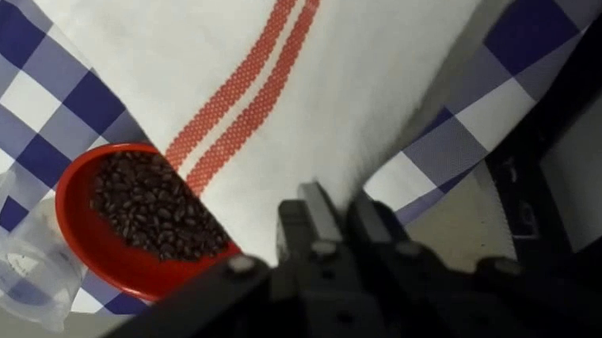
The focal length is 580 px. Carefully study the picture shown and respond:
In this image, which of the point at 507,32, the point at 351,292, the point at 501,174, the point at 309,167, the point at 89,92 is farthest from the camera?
the point at 501,174

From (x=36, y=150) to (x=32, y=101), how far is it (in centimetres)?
4.9

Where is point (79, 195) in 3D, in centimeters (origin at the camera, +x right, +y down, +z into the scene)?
(-17.7, 2.1, 44.7)

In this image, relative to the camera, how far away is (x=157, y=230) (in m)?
0.474

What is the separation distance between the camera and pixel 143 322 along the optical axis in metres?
0.099

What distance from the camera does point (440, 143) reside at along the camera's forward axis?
1.409 ft

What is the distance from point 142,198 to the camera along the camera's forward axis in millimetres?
457

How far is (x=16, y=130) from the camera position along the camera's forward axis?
0.470 m

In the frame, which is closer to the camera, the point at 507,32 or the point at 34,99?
the point at 507,32

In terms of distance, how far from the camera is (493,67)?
39.1 cm

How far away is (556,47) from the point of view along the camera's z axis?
379 millimetres

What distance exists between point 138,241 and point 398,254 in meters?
0.387

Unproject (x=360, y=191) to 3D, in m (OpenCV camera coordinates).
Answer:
(0.016, 0.006, 0.167)

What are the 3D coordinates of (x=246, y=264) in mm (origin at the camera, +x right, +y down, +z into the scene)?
(-11, 20, 119)

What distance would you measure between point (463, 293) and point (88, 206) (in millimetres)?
407

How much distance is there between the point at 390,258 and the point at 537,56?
11.61 inches

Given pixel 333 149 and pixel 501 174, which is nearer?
pixel 333 149

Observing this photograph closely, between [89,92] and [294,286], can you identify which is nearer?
[294,286]

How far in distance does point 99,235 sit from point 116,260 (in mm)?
25

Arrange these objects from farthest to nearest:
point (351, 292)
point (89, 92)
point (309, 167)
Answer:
point (89, 92)
point (309, 167)
point (351, 292)

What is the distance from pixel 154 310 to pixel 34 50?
384 millimetres

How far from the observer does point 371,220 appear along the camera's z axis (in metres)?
0.152

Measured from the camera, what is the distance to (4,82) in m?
0.443
